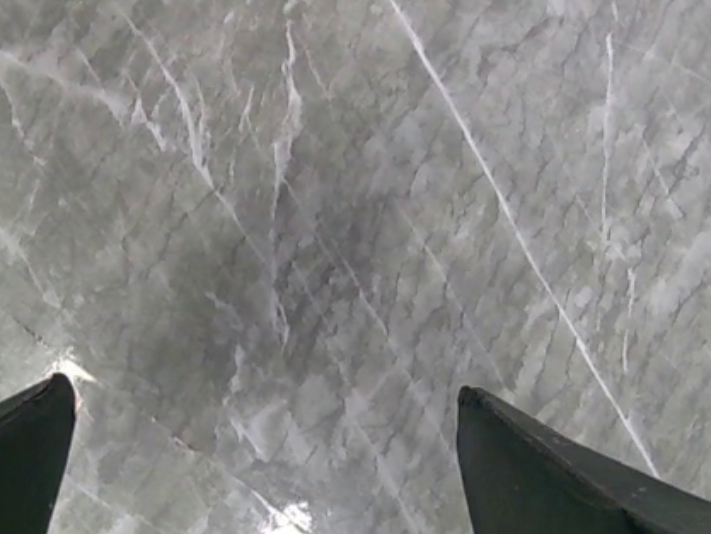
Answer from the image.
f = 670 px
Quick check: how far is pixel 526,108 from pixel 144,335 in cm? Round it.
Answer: 19 centimeters
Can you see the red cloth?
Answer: No
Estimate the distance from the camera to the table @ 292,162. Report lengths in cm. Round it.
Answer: 27 centimeters
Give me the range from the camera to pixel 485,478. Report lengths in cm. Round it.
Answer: 13 centimeters
